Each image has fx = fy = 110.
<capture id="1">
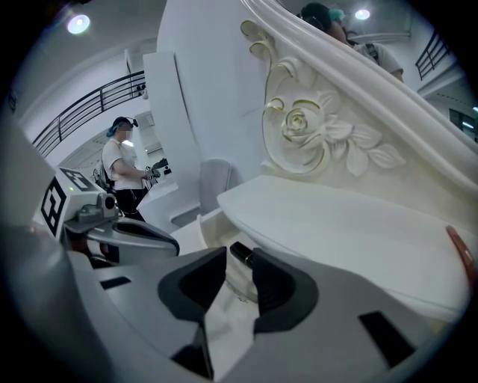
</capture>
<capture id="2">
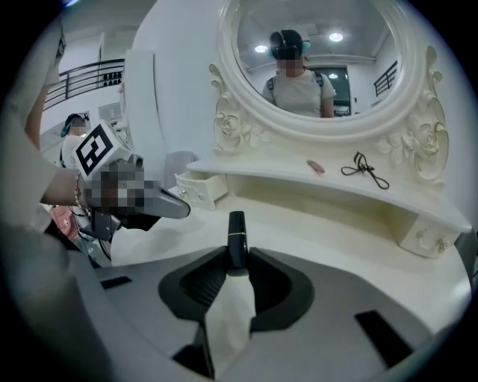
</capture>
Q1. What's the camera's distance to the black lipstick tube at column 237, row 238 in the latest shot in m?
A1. From where the picture was taken, the black lipstick tube at column 237, row 238 in the latest shot is about 0.113 m away.

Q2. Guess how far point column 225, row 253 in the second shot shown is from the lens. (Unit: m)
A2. Point column 225, row 253 in the second shot shown is at a depth of 0.100 m.

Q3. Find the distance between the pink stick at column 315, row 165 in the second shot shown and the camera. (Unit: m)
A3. The distance from the camera to the pink stick at column 315, row 165 in the second shot shown is 0.177 m.

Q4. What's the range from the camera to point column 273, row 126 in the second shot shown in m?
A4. The distance between the lens and point column 273, row 126 in the second shot shown is 0.243 m.

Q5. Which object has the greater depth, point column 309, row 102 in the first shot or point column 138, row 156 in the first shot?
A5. Between point column 309, row 102 in the first shot and point column 138, row 156 in the first shot, the more distant from the lens is point column 138, row 156 in the first shot.

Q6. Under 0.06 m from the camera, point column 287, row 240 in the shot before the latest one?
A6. no

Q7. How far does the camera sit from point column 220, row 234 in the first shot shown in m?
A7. The range from the camera to point column 220, row 234 in the first shot shown is 0.219 m.

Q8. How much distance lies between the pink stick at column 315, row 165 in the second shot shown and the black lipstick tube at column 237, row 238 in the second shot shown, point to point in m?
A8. The distance from the pink stick at column 315, row 165 in the second shot shown to the black lipstick tube at column 237, row 238 in the second shot shown is 0.179 m.

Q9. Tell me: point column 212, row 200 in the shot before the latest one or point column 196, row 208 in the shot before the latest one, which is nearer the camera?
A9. Comparing how far point column 212, row 200 in the shot before the latest one and point column 196, row 208 in the shot before the latest one are from the camera, the nearer is point column 212, row 200 in the shot before the latest one.

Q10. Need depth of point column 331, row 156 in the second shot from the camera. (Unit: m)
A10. Point column 331, row 156 in the second shot has a depth from the camera of 0.197 m.

